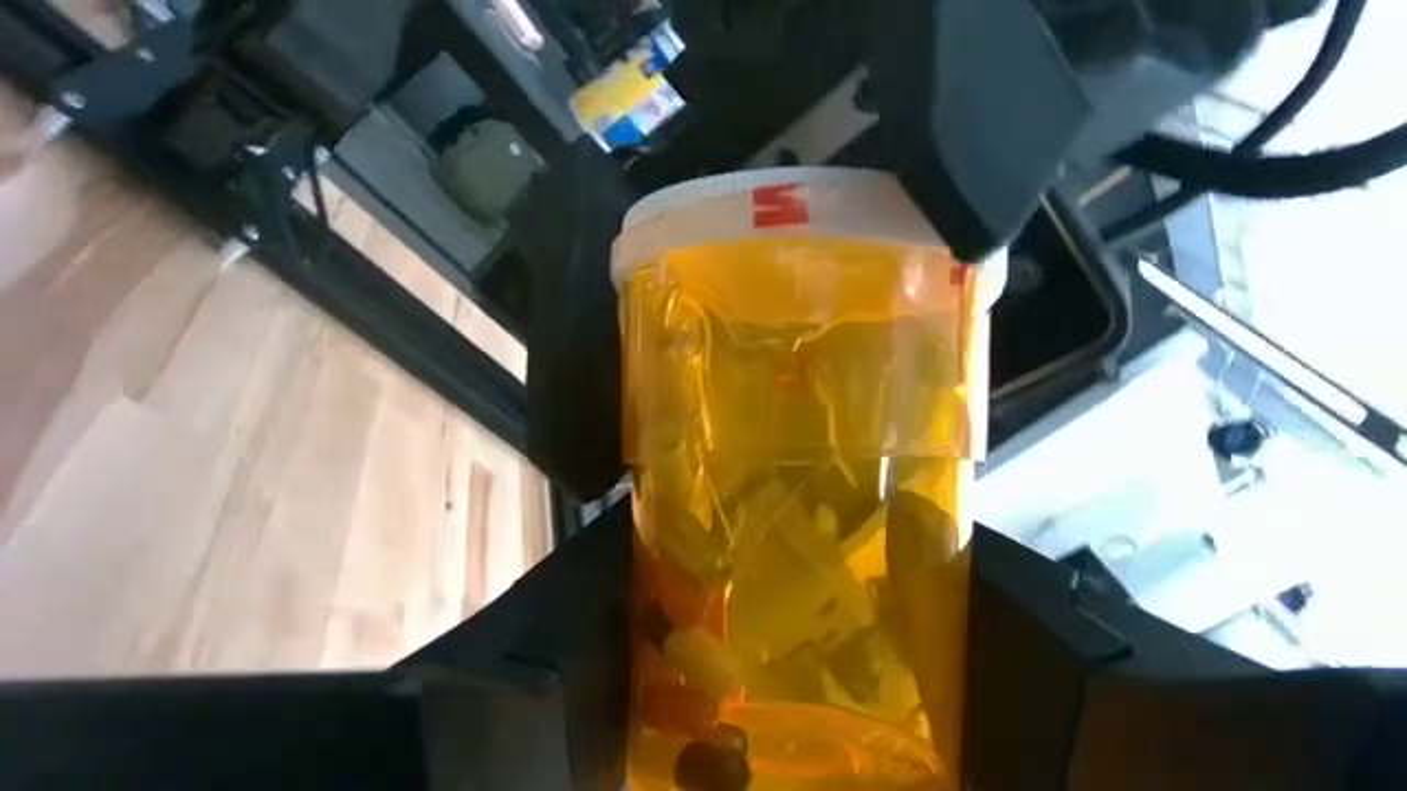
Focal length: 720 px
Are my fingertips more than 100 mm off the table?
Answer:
yes
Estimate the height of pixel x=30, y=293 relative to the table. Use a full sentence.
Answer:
Pixel x=30, y=293 is 0 mm above the table.
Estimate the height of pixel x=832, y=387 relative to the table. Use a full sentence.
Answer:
Measured up from the table, pixel x=832, y=387 is at 297 mm.
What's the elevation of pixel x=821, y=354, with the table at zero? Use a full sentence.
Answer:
Measured up from the table, pixel x=821, y=354 is at 298 mm.
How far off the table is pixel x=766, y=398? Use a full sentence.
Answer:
Measured up from the table, pixel x=766, y=398 is at 291 mm.
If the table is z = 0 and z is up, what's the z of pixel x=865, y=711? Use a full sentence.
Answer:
Pixel x=865, y=711 is 282 mm above the table.
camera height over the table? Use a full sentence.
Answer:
The camera is 302 mm above the table.
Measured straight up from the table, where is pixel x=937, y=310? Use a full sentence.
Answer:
Pixel x=937, y=310 is 310 mm above the table.
